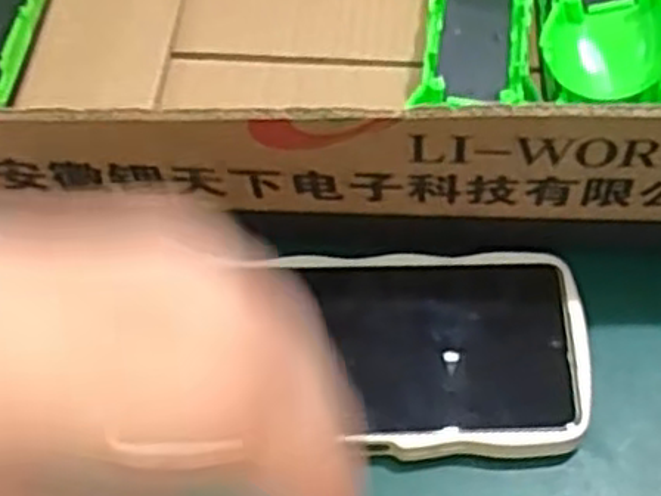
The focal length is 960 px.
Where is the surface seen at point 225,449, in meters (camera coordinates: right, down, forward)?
(-0.021, 0.041, 0.198)

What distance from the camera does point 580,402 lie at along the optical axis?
32.6cm

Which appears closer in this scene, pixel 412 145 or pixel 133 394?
pixel 133 394

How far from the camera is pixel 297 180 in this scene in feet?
1.16

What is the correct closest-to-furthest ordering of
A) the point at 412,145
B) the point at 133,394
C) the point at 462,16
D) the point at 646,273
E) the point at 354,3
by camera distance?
the point at 133,394 < the point at 412,145 < the point at 646,273 < the point at 462,16 < the point at 354,3

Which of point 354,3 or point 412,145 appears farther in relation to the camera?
point 354,3

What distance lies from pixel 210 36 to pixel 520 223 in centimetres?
18.2

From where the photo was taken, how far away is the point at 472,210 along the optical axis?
1.174ft

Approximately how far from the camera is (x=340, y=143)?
331 millimetres

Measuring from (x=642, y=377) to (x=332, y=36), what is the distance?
0.22 metres

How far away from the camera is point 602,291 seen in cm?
36.3

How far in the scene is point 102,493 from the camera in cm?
19.3

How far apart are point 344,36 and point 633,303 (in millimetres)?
189

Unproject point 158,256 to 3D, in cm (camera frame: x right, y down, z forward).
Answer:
(-3.7, 0.2, 21.7)

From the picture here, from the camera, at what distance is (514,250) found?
0.37 meters

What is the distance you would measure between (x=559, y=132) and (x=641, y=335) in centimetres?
9.4

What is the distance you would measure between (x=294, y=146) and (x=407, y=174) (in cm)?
4.2

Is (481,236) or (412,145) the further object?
(481,236)

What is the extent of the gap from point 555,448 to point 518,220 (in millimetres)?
90

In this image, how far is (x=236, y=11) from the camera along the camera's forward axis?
0.47m

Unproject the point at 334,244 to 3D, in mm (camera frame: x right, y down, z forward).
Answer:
(2, -1, 375)

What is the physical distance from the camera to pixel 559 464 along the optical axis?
326 mm

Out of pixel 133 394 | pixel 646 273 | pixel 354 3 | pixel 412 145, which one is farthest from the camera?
pixel 354 3
